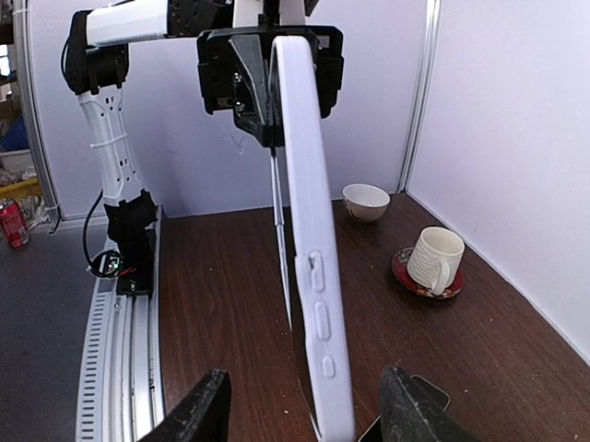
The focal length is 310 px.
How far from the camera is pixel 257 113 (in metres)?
0.15

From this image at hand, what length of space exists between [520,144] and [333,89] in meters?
0.58

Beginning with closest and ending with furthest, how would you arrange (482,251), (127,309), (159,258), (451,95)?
1. (127,309)
2. (159,258)
3. (482,251)
4. (451,95)

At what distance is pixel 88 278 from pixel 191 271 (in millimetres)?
212

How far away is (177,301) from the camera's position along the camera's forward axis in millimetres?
495

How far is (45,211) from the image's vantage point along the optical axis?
0.63 metres

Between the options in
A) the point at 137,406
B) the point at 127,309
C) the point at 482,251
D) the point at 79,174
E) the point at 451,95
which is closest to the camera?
the point at 137,406

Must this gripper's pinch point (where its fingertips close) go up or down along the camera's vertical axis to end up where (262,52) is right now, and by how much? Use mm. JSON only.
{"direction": "up", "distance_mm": 158}

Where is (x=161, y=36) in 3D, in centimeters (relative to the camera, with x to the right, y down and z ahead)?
(-15.0, -20.0, 28.0)

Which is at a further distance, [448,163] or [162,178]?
[448,163]

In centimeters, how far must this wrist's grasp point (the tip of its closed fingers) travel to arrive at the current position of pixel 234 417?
32.3

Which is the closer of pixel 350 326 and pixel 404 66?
pixel 350 326

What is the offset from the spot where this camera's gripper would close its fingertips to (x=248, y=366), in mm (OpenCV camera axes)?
(-73, 154, 313)

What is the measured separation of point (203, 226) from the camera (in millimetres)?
692

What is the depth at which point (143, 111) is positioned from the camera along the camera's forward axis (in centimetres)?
61.5

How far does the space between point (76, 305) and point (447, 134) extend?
946 mm

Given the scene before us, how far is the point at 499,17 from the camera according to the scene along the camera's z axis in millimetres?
526

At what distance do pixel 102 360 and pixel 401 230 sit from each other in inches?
26.88

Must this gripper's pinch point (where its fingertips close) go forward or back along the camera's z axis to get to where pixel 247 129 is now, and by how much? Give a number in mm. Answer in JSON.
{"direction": "forward", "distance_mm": 94}

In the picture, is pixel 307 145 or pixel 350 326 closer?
pixel 307 145

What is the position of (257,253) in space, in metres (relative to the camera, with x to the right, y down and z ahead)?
(-0.084, 0.070, 0.627)

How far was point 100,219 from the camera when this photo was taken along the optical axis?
0.67 metres

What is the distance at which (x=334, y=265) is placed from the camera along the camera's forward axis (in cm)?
8.6

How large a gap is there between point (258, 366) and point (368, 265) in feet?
1.02

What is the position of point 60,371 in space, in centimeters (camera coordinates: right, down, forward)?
(-35.5, 22.7, 33.2)

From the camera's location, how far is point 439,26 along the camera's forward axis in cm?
71.2

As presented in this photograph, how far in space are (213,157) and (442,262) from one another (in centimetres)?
56.0
